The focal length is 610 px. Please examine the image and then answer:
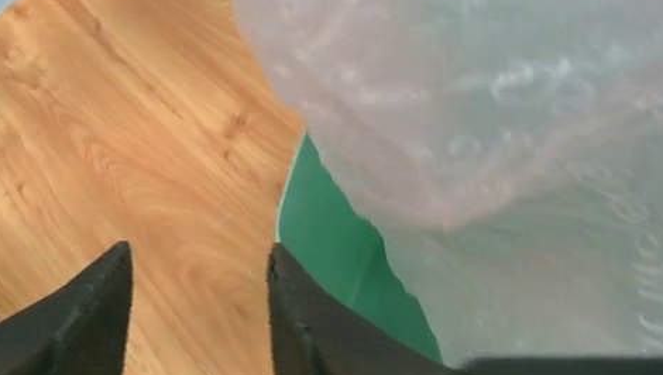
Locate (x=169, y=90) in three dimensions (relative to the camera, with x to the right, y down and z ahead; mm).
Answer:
(-162, -97, 590)

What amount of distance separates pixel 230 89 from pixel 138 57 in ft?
0.365

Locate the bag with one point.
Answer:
[533, 54]

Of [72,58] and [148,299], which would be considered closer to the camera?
[148,299]

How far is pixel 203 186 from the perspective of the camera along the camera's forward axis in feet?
1.790

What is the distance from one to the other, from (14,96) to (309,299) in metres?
0.605

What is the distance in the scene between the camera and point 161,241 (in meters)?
0.526

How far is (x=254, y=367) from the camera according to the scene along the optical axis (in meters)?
0.480

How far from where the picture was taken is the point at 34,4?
64.7 centimetres

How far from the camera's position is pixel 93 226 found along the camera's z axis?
533 mm

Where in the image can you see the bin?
(342, 244)

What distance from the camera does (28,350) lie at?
0.075 metres

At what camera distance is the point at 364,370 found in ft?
0.246

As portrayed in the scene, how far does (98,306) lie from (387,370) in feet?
0.168

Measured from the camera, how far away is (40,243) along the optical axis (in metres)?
0.528

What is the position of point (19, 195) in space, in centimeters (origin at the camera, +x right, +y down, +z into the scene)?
(-30.4, 0.8, 54.9)

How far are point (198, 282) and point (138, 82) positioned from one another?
0.734ft
